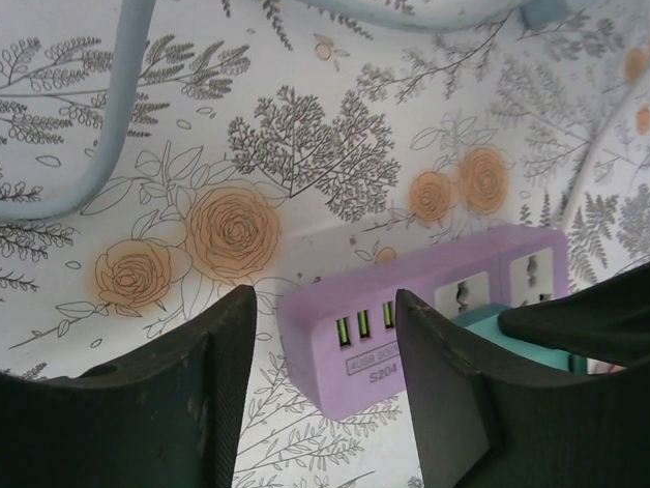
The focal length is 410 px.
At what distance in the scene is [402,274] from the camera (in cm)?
18.0

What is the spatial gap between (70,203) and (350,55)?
13.4 centimetres

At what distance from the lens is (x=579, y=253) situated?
0.28 meters

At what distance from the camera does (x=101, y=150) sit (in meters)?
0.14

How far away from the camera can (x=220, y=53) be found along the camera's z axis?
16.2cm

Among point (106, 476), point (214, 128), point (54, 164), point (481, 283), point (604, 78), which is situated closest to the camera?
point (106, 476)

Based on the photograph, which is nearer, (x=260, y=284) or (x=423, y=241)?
(x=260, y=284)

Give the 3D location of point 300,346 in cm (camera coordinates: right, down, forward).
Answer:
(-1.0, 4.1, 16.2)

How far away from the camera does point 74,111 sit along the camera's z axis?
14.0 centimetres

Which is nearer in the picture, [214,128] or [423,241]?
[214,128]

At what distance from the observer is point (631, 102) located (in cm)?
29.8

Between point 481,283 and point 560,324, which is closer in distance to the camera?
point 560,324

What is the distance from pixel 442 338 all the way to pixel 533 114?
21.2 cm

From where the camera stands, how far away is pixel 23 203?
0.444 ft

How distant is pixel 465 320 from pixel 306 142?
4.07 inches

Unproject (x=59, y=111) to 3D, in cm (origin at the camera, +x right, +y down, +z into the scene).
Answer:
(-9.2, -4.6, 13.9)

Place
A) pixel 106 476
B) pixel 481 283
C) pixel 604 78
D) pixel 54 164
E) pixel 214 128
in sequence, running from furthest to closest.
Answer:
pixel 604 78, pixel 481 283, pixel 214 128, pixel 54 164, pixel 106 476

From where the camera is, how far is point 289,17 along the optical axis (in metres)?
0.17

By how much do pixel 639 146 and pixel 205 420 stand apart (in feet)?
1.18

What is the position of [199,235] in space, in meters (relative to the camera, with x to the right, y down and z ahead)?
(-0.051, -0.003, 0.163)

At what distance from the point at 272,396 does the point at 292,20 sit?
6.54 inches

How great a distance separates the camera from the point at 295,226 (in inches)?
7.15

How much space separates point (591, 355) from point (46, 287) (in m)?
0.19
